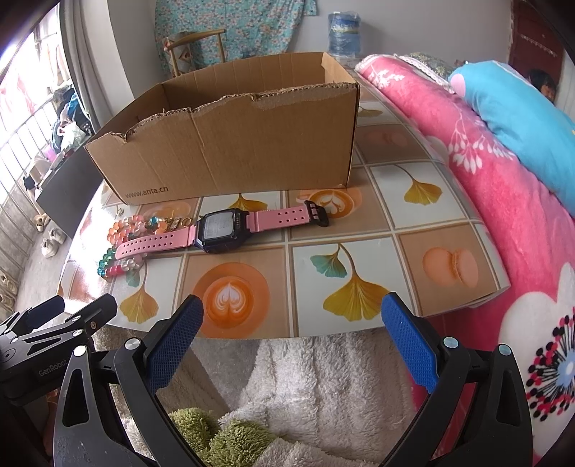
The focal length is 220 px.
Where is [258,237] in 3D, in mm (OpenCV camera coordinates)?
(-33, 1, 211)

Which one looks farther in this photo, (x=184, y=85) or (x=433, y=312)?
(x=184, y=85)

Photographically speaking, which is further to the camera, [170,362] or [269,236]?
[269,236]

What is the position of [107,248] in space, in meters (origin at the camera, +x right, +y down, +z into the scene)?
(-0.251, 0.017, 0.223)

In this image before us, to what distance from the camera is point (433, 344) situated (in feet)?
0.205

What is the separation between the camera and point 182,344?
7.8 centimetres

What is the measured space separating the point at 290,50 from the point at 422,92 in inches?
62.11

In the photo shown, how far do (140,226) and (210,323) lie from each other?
0.543 feet

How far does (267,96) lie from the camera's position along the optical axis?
0.136 meters

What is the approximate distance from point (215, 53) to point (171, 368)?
6.719ft

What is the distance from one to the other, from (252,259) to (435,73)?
0.686m

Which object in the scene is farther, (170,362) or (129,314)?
(129,314)

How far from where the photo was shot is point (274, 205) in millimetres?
225

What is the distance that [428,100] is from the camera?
0.320 meters

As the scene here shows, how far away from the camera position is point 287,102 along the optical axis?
0.141m

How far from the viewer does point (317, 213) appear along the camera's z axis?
0.653ft

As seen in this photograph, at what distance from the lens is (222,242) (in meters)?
0.190
